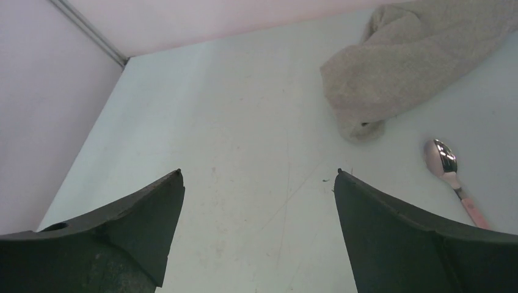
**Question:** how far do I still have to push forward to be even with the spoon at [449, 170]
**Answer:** Approximately 13.5 centimetres.

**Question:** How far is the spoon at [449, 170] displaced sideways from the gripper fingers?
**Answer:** 28.2 centimetres right.

